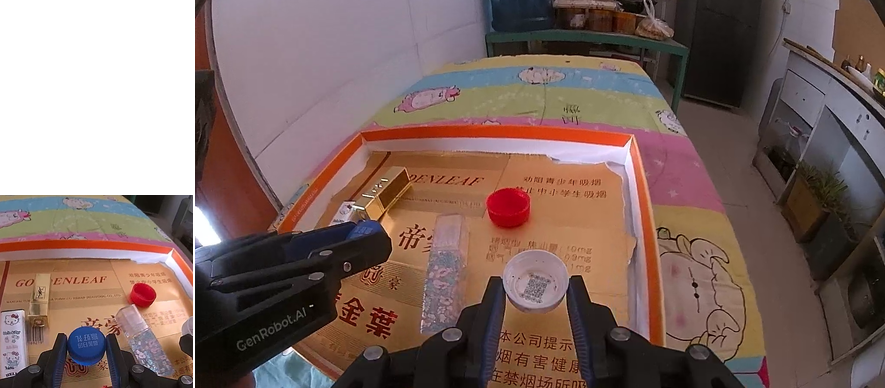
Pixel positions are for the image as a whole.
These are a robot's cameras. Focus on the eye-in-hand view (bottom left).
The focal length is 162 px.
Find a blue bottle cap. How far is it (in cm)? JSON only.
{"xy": [87, 348], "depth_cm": 11.1}
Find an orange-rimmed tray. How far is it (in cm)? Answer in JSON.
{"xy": [65, 244], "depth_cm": 20.5}
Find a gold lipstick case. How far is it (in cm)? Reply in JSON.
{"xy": [39, 300], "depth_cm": 14.8}
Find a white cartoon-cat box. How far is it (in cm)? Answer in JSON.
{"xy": [12, 345], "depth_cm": 12.3}
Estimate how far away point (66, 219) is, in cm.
31.6
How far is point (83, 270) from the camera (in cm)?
21.1
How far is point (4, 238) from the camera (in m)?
0.25
